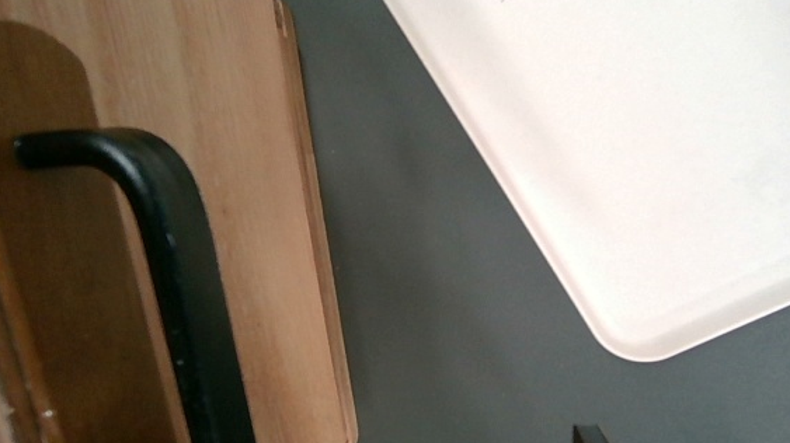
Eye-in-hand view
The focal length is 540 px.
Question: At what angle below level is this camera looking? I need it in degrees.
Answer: 65 deg

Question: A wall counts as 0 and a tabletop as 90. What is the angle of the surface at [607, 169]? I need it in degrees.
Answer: 90 deg

